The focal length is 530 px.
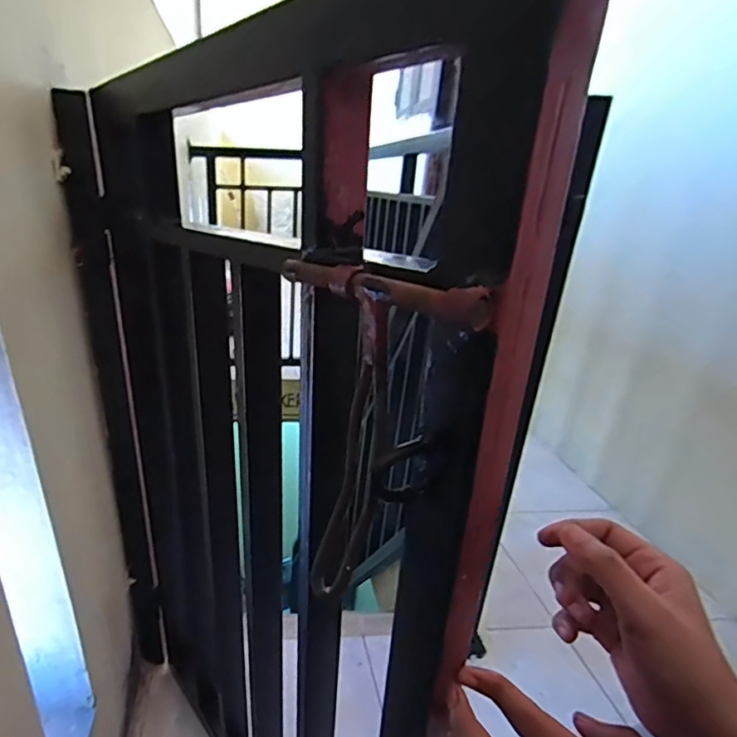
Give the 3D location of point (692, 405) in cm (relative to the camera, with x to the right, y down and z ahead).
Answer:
(81.8, 11.1, 150.6)

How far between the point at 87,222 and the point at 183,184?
1.68m

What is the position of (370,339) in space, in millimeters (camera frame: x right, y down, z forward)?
(-1, -13, 283)

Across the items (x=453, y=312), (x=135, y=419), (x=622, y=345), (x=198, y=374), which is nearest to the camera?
(x=453, y=312)

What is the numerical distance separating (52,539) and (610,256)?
1.63 metres

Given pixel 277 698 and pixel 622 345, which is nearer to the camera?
pixel 277 698

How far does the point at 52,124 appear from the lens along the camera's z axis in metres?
0.58

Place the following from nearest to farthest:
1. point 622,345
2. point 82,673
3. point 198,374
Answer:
point 198,374
point 82,673
point 622,345

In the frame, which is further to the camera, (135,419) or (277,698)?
(135,419)

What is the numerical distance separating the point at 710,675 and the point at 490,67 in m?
0.33

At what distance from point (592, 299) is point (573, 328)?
0.348 ft

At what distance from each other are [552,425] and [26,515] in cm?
165.3

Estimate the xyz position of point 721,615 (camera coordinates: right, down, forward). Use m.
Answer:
(0.735, 0.531, 1.184)

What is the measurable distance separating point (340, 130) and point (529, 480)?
1603mm

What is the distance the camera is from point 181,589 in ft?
2.51

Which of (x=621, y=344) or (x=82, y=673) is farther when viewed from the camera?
(x=621, y=344)

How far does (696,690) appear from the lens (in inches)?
12.08

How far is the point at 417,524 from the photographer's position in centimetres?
29.7

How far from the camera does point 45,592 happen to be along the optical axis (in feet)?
1.67

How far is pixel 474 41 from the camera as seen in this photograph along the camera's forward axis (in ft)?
0.80

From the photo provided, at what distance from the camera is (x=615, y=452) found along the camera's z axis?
5.419 feet

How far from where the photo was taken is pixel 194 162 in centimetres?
214.6

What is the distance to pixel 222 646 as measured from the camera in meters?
0.64
